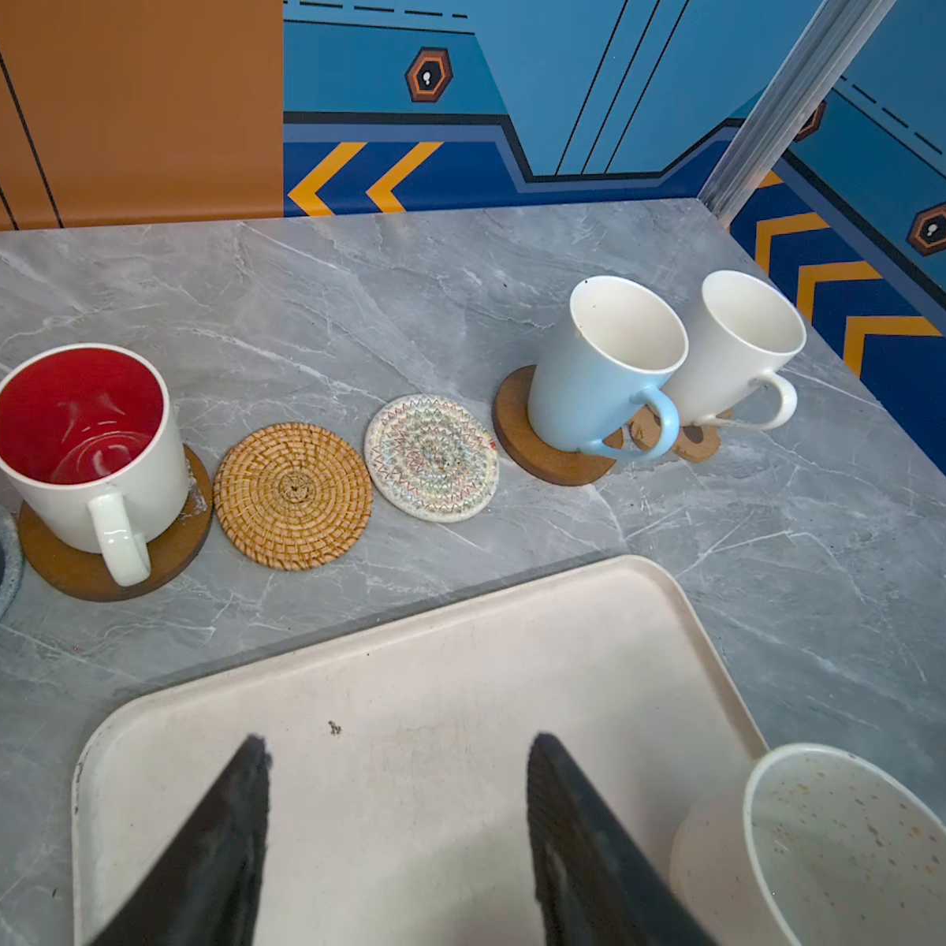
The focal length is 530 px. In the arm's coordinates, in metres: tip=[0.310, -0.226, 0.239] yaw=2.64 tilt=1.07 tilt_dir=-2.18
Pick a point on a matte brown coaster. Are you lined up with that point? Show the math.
Matte brown coaster: at (530, 450)
Spot straight below the gripper: (308, 824)
Gap right in the picture: about 0.151 m
Gap up in the picture: about 0.231 m
Picture right, in the arm's axes = (cos(yaw), sin(yaw)) = (cos(2.64), sin(2.64)) = (-0.877, 0.481)
Picture up, in the arm's axes = (-sin(yaw), cos(yaw)) = (-0.481, -0.877)
Move = gap right * picture right + gap up * picture up = 0.151 * (-0.877, 0.481) + 0.231 * (-0.481, -0.877) = (-0.244, -0.130) m
New position = tip + move = (0.310, -0.226) + (-0.244, -0.130) = (0.066, -0.356) m
Distance to move = sqrt((-0.244)^2 + (-0.130)^2) = 0.276 m
Lined up (within 0.02 m)? 0.276 >= 0.02, so no
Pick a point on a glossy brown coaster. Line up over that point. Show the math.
Glossy brown coaster: at (73, 564)
Spot straight below the gripper: (308, 824)
Gap right in the picture: about -0.147 m
Gap up in the picture: about 0.119 m
Picture right, in the arm's axes = (cos(yaw), sin(yaw)) = (cos(2.64), sin(2.64)) = (-0.877, 0.481)
Picture up, in the arm's axes = (-sin(yaw), cos(yaw)) = (-0.481, -0.877)
Move = gap right * picture right + gap up * picture up = -0.147 * (-0.877, 0.481) + 0.119 * (-0.481, -0.877) = (0.072, -0.175) m
New position = tip + move = (0.310, -0.226) + (0.072, -0.175) = (0.382, -0.401) m
Distance to move = sqrt(0.072^2 + (-0.175)^2) = 0.189 m
Lined up before moving (within 0.02 m)? 0.189 >= 0.02, so no
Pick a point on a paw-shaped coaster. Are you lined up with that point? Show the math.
Paw-shaped coaster: at (694, 442)
Spot straight below the gripper: (308, 824)
Gap right in the picture: about 0.306 m
Gap up in the picture: about 0.260 m
Picture right, in the arm's axes = (cos(yaw), sin(yaw)) = (cos(2.64), sin(2.64)) = (-0.877, 0.481)
Picture up, in the arm's axes = (-sin(yaw), cos(yaw)) = (-0.481, -0.877)
Move = gap right * picture right + gap up * picture up = 0.306 * (-0.877, 0.481) + 0.260 * (-0.481, -0.877) = (-0.393, -0.081) m
New position = tip + move = (0.310, -0.226) + (-0.393, -0.081) = (-0.083, -0.307) m
Distance to move = sqrt((-0.393)^2 + (-0.081)^2) = 0.401 m
Lined up (within 0.02 m)? 0.401 >= 0.02, so no
